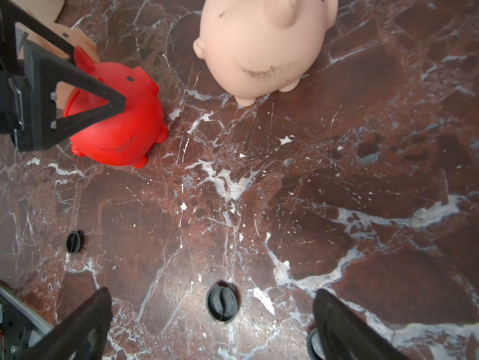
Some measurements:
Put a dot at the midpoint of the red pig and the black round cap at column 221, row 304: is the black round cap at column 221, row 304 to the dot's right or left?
Right
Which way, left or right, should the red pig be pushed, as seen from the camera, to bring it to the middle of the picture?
Right
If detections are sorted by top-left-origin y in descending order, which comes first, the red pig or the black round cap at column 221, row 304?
The black round cap
